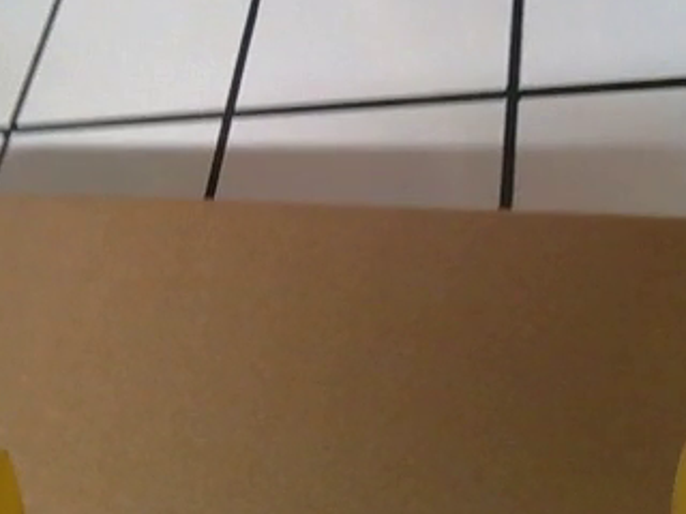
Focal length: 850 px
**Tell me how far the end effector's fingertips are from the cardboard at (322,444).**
About 87 mm.

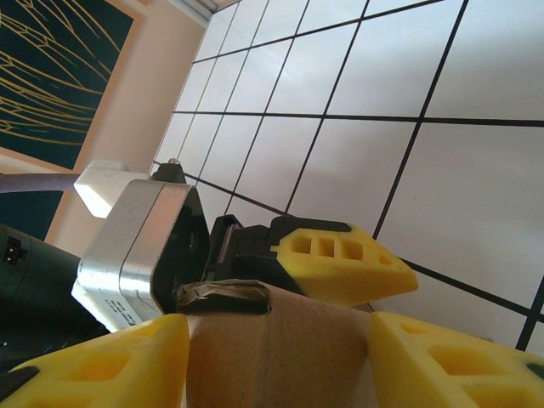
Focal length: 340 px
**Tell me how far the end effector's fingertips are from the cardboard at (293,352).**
About 10 mm.

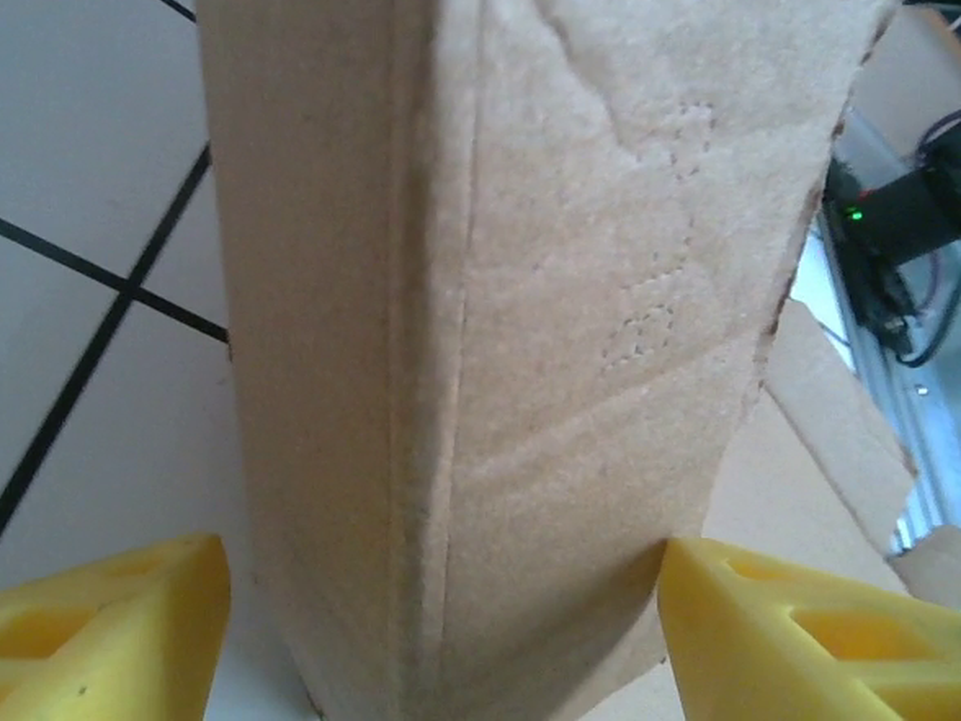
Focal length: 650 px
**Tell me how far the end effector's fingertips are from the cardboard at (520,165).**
About 65 mm.

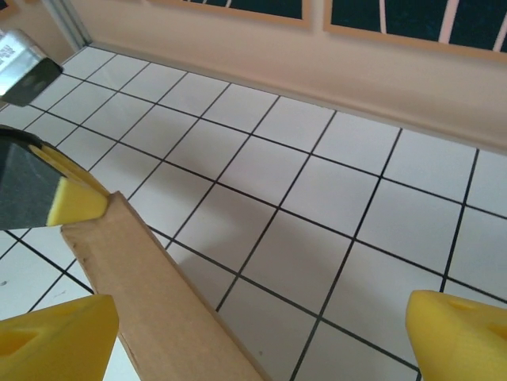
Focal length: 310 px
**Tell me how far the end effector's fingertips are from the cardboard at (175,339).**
About 106 mm.

